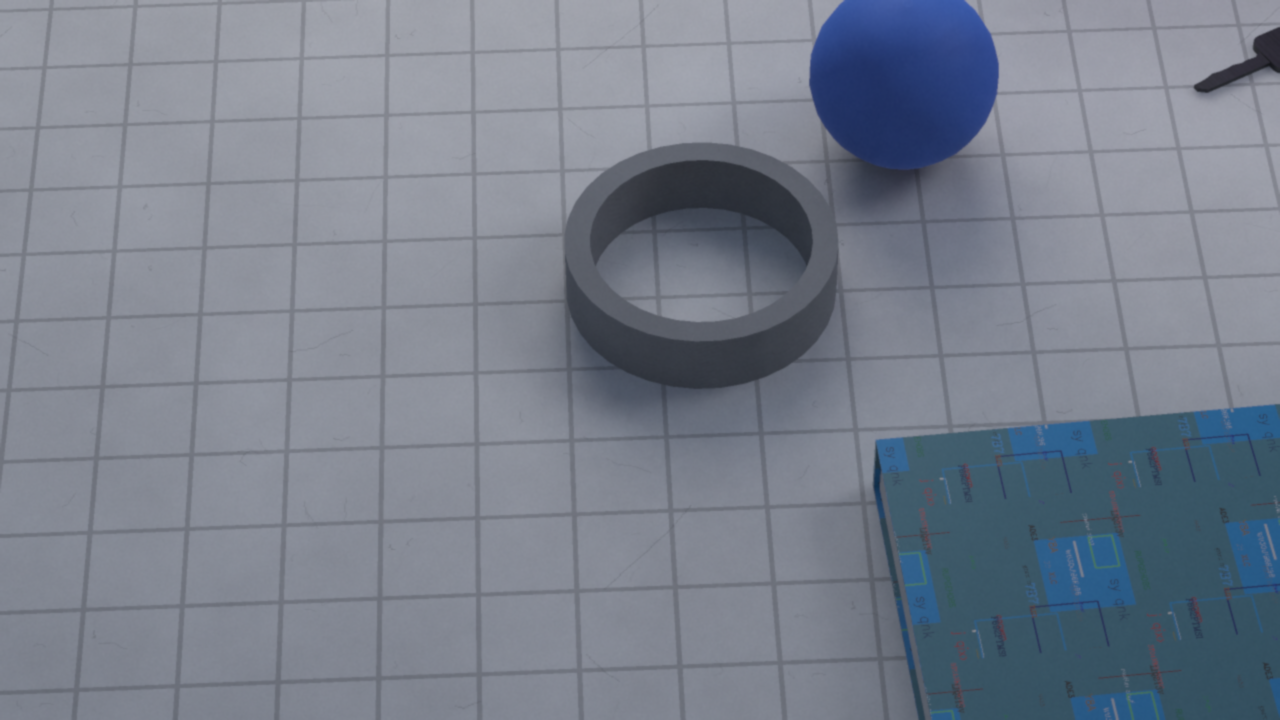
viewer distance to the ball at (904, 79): 117 cm
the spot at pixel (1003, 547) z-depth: 107 cm
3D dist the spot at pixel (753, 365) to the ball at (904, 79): 11 cm
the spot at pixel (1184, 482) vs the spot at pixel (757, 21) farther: the spot at pixel (757, 21)
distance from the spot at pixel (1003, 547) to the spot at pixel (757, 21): 28 cm
